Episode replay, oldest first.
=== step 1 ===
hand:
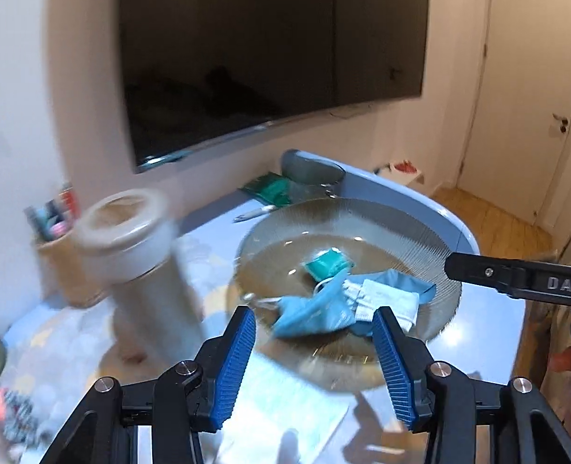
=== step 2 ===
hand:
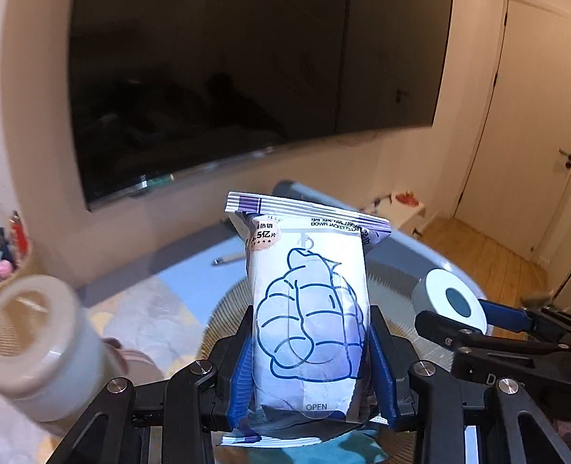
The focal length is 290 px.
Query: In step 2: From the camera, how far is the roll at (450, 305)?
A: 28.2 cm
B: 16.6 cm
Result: B
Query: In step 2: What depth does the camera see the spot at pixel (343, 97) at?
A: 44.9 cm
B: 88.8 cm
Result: A
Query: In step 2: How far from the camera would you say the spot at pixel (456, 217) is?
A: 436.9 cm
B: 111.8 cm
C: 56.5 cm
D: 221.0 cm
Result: D
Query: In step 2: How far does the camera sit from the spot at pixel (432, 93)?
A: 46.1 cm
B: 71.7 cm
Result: B
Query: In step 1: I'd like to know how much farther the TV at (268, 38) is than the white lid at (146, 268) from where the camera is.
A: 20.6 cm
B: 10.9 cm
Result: A
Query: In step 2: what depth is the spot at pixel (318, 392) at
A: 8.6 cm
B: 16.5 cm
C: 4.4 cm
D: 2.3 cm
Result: A
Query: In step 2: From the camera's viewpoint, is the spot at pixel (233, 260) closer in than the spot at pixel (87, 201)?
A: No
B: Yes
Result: A
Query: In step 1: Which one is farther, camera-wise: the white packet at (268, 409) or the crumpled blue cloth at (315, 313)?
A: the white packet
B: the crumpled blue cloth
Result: B
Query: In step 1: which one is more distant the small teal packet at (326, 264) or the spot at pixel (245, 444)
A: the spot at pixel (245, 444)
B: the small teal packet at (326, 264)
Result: B
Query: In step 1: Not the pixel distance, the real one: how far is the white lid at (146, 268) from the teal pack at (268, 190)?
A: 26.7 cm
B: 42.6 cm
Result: B
